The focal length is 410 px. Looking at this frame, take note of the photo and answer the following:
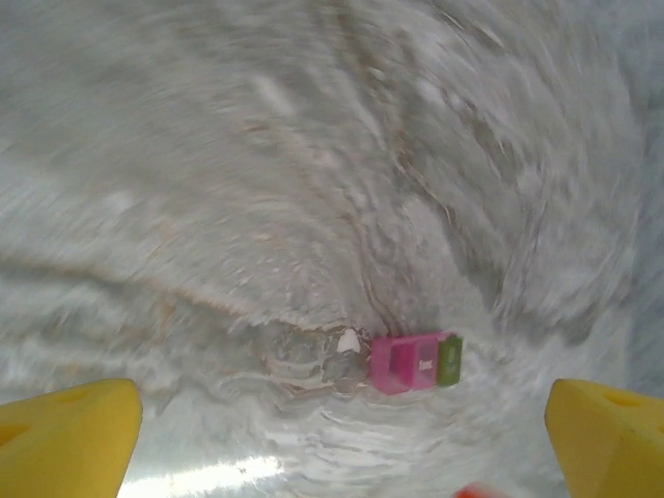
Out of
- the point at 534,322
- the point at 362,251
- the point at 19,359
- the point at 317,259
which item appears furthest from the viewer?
the point at 534,322

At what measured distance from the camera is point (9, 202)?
181 millimetres

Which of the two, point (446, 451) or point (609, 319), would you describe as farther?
point (609, 319)

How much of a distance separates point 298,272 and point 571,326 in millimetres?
421

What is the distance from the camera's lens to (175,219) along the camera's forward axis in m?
0.23

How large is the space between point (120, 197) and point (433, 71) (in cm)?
27.1

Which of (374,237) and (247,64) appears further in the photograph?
(374,237)

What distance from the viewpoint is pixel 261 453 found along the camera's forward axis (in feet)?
0.86

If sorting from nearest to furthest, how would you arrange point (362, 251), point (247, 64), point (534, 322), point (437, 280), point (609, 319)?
point (247, 64), point (362, 251), point (437, 280), point (534, 322), point (609, 319)

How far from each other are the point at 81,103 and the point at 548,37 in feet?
1.60

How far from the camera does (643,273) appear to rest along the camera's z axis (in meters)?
0.67

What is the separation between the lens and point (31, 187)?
0.19 metres

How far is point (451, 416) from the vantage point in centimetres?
37.9

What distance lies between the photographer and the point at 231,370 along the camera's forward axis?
0.25 m

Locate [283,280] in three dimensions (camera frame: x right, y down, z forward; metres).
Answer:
(-0.035, 0.020, 0.267)

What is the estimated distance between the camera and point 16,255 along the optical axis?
0.18m

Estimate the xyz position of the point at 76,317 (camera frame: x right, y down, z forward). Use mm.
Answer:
(-128, 34, 198)

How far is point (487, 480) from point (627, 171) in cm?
51.0

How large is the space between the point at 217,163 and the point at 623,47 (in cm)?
65.0

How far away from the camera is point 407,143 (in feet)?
1.09

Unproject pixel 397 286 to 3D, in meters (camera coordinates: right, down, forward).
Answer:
(0.049, 0.030, 0.331)

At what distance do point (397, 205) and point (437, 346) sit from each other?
11.8cm

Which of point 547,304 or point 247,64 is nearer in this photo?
point 247,64
